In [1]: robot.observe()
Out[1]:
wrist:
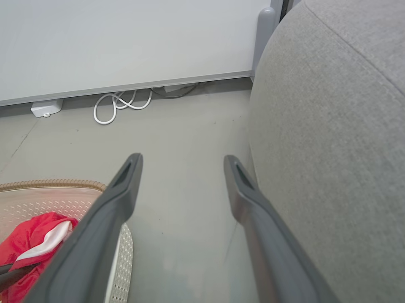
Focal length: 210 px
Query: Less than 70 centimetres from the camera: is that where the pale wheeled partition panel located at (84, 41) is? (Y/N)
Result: Y
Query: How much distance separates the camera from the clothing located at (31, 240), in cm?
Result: 30.1
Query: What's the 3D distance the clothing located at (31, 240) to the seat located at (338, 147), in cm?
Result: 42.5
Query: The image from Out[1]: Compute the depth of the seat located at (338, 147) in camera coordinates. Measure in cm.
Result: 14.6
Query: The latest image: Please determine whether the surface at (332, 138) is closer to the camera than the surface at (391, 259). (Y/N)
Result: N
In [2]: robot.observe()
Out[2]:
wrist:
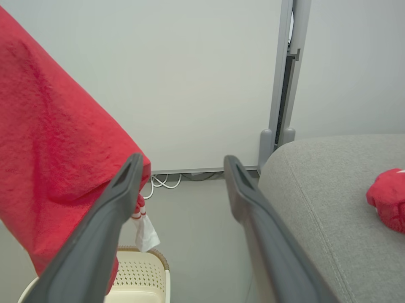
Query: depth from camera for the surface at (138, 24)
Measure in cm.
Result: 56.5
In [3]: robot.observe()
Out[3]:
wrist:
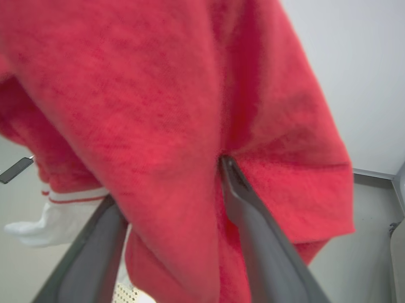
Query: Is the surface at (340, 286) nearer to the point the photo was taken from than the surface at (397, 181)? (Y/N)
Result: Y
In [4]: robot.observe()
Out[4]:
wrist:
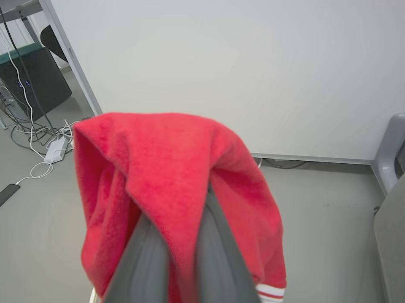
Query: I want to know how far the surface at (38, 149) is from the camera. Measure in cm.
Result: 117.1
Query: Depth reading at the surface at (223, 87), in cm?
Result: 61.1
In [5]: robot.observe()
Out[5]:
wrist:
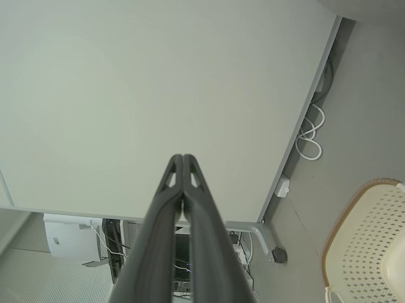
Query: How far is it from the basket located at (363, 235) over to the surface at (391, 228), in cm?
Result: 5.7
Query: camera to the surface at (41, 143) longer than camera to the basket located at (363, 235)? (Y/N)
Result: Y
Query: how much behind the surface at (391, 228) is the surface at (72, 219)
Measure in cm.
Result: 49.8
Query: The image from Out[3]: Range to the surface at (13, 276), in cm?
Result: 53.7
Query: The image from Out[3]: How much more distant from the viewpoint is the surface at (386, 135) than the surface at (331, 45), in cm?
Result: 7.9
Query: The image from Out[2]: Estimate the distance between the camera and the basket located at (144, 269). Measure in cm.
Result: 49.8
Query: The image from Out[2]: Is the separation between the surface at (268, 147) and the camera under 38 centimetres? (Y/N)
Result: N
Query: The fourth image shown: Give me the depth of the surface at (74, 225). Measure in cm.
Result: 69.7
